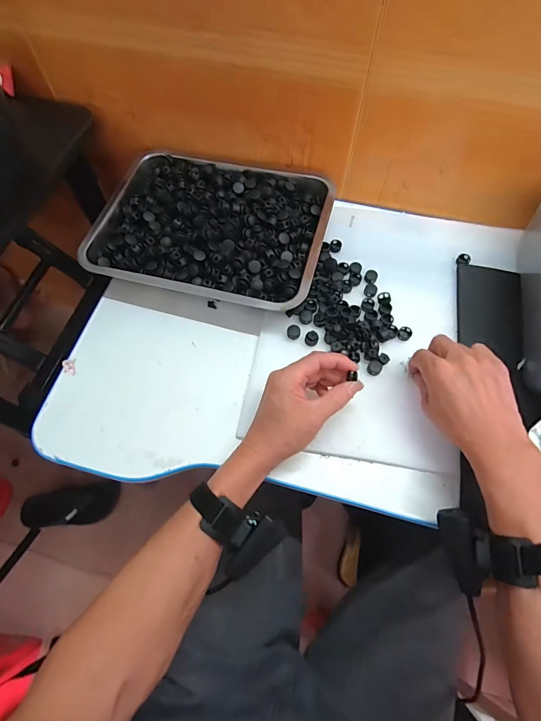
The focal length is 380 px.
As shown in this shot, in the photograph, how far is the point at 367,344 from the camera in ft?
1.54

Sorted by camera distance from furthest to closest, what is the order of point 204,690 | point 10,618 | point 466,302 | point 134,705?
1. point 10,618
2. point 466,302
3. point 204,690
4. point 134,705

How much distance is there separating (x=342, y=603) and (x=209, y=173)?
657mm

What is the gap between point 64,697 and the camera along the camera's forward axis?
264 millimetres

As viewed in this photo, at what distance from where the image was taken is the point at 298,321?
0.49m

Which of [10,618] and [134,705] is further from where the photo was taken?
[10,618]

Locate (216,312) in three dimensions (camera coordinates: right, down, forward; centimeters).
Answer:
(-7.5, -6.6, 51.8)

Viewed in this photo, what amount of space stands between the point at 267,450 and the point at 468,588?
22.5cm

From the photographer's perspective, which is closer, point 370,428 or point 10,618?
point 370,428

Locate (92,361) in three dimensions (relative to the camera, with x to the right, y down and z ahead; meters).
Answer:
(-0.230, 0.001, 0.486)

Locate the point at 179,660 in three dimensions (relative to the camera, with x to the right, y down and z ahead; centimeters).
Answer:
(-10.1, 33.0, 41.4)

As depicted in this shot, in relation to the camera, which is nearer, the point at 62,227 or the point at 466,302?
the point at 466,302

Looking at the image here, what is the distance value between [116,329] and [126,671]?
14.49 inches

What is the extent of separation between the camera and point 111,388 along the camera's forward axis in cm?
47.0

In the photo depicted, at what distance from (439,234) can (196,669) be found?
63.9cm

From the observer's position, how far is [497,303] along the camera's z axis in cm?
49.8

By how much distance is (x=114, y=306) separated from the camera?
518 millimetres

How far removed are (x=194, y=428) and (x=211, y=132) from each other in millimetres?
433

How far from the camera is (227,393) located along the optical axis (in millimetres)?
466

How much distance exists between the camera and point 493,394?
359mm

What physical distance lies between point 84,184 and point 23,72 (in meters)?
0.16

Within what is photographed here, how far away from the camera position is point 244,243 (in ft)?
1.65

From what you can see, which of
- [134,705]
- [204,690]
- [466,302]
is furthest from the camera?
[466,302]
